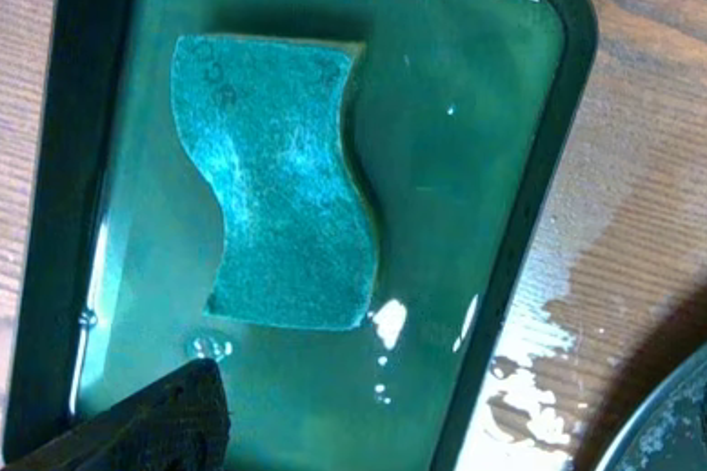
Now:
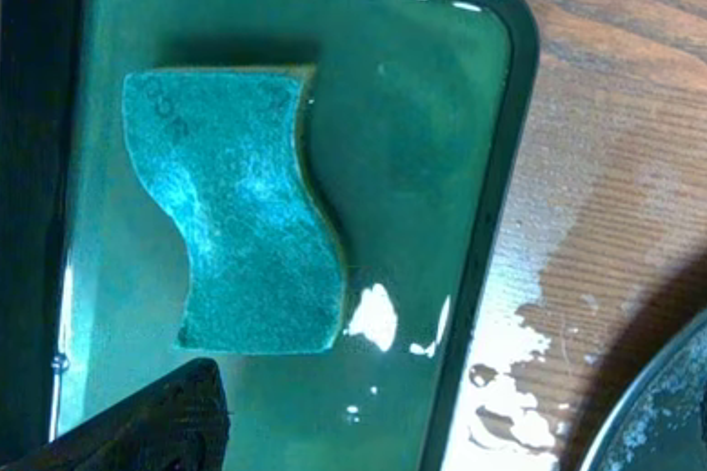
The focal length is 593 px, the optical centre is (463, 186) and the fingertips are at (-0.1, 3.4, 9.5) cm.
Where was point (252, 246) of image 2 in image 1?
[288, 219]
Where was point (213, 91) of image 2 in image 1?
[264, 60]
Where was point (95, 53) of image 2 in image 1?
[147, 14]
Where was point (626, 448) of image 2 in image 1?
[641, 453]
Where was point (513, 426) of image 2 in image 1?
[530, 421]
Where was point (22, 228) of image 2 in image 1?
[64, 181]
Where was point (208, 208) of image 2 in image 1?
[248, 177]
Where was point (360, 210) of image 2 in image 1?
[398, 191]
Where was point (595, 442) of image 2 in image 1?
[612, 446]
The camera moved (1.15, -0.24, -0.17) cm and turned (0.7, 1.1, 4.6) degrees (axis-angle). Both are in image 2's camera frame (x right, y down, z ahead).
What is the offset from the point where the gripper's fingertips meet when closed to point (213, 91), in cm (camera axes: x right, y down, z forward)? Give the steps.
Same point in image 1: (264, 60)
Lens distortion: small
Corrected for the turn = (264, 60) rotated by (-0.7, -1.1, -4.6) degrees = (243, 84)
Disparity in x = 243 - 213 = 30 px
Pixels from centre = 243 - 463 = -220 px
Depth = (focal length · move right - pixels from centre · move ahead) / disparity = (593 · 1.15 - (-220) · (-0.17)) / 30 = (681.95 - 37.4) / 30 = 644.55 / 30 = 21.5 cm
Right of the camera = (x - centre x) · depth / focal length = (213 - 463) · 21.5 / 593 = -9.1 cm
Down from the camera = (y - centre y) · depth / focal length = (91 - 186) · 21.5 / 593 = -3.4 cm
Offset = (right, down, depth) - fingertips = (-9.1, -3.4, 21.5) - (-0.1, 3.4, 9.5) = (-9.0, -6.8, 12.0) cm
Between the fingers? no
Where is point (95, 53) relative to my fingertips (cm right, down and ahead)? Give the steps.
Same point in image 1: (147, 14)
Lens distortion: small
Corrected for the turn = (147, 14) rotated by (-0.7, -1.1, -4.6) degrees = (121, 47)
Disparity in x = 121 - 95 = 26 px
Pixels from centre = 121 - 463 = -342 px
Depth = (focal length · move right - pixels from centre · move ahead) / disparity = (593 · 1.15 - (-342) · (-0.17)) / 26 = (681.95 - 58.14) / 26 = 623.81 / 26 = 24.0 cm
Right of the camera ≈ -15.1 cm
Down from the camera ≈ -5.4 cm
Offset = (right, down, depth) - fingertips = (-15.1, -5.4, 24.0) - (-0.1, 3.4, 9.5) = (-15.0, -8.8, 14.5) cm
Between the fingers? no
